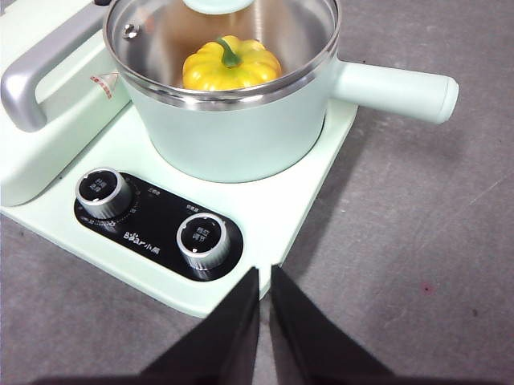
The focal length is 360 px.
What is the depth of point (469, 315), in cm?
27.8
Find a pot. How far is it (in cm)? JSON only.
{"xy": [245, 134], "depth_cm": 23.4}
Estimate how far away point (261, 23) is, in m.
0.288
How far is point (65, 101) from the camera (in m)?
0.284
